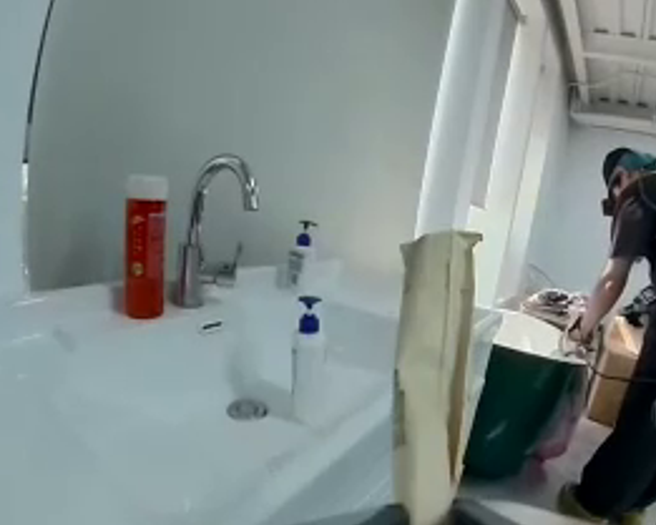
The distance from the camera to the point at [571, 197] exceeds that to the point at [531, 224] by 2.2 feet.
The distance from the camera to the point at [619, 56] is 8.8 feet.
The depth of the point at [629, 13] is 7.4 feet.
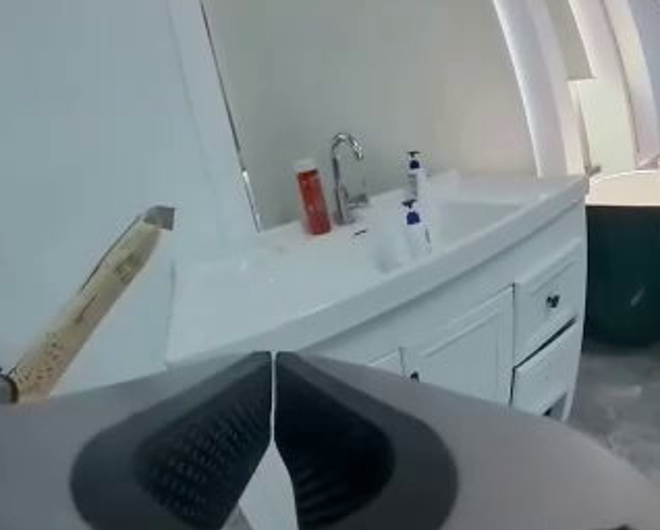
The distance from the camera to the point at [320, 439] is 0.3 feet.
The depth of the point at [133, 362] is 2.7 feet.
